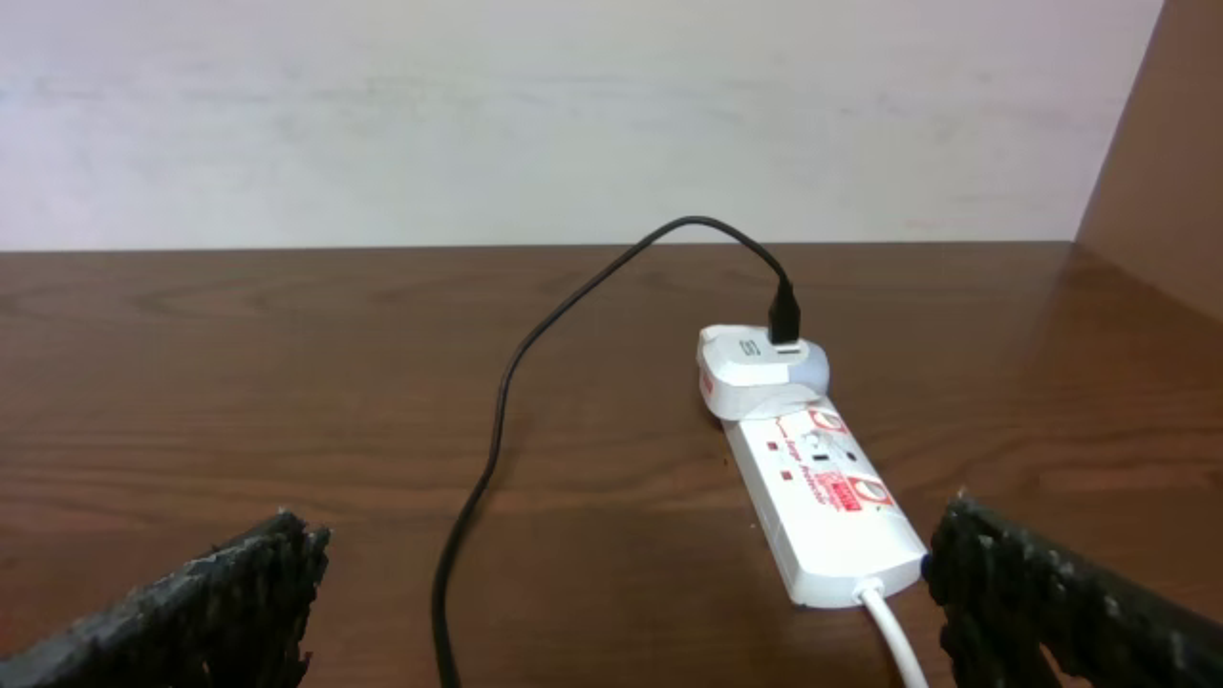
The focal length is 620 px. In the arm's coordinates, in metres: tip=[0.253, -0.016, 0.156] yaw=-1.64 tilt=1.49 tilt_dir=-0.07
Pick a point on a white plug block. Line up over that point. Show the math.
White plug block: at (763, 364)
Spot straight below the gripper: below the picture
Error right in the picture: about 0.087 m
Error up in the picture: about 0.225 m
Picture right, in the arm's axes = (cos(yaw), sin(yaw)) = (cos(-1.64), sin(-1.64)) = (-0.069, -0.998)
Picture up, in the arm's axes = (-sin(yaw), cos(yaw)) = (0.998, -0.069)
Move = error right * picture right + error up * picture up = 0.087 * (-0.069, -0.998) + 0.225 * (0.998, -0.069) = (0.219, -0.102) m
Goal = tip + move = (0.253, -0.016) + (0.219, -0.102) = (0.472, -0.118) m
Distance to move = sqrt(0.219^2 + (-0.102)^2) = 0.242 m
Lined up before the move (within 0.02 m)? 0.242 >= 0.02, so no
